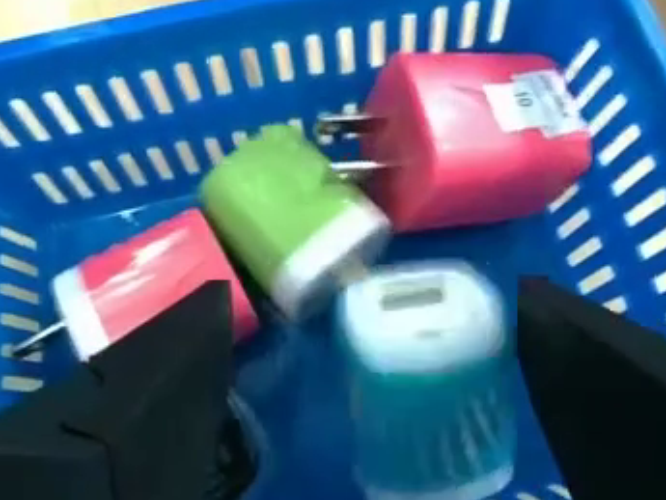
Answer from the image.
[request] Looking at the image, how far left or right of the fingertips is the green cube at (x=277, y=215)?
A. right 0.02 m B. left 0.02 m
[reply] B. left 0.02 m
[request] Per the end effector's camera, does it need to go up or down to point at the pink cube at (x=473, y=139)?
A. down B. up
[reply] B. up
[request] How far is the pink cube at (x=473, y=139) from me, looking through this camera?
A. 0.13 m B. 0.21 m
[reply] A. 0.13 m
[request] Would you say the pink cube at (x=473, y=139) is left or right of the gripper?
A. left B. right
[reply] B. right
